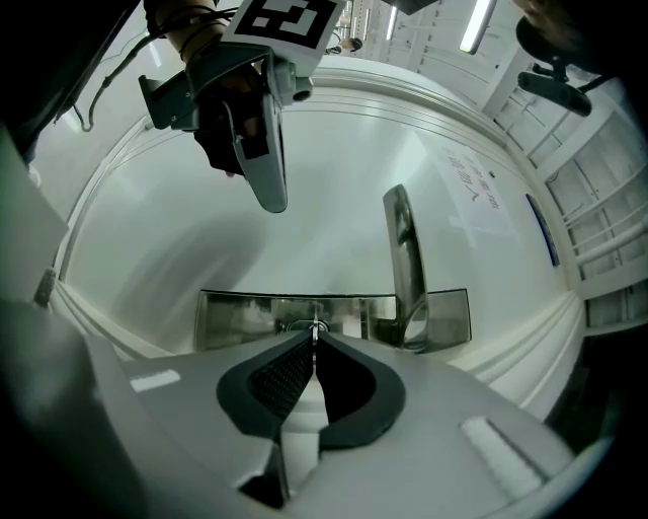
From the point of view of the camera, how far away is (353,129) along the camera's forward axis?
0.857 feet

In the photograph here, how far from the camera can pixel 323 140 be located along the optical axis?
241 mm

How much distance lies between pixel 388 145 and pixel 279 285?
1.038ft

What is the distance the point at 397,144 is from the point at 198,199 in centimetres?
37.6

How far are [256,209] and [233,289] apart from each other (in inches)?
4.13

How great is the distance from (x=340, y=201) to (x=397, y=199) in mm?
86

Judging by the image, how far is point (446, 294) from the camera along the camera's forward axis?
15.9 centimetres

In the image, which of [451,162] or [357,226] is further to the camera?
[451,162]

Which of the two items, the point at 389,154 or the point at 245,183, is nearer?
the point at 245,183

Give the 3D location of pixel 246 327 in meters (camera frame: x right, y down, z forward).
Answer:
(-0.079, 0.074, 0.139)

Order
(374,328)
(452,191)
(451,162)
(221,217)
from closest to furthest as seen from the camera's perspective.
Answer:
(374,328) < (221,217) < (452,191) < (451,162)

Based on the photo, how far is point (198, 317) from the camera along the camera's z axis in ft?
0.452

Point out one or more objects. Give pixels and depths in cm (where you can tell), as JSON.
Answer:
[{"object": "brushed steel lock plate", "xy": [238, 316], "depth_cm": 14.2}, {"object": "thin silver metal key", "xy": [316, 329]}]

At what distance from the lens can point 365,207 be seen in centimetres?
19.5

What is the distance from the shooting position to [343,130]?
258 mm

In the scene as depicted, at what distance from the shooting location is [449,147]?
27.6 cm

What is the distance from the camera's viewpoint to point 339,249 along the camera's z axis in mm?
174

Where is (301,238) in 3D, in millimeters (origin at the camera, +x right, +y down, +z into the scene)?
(-26, -20, 176)
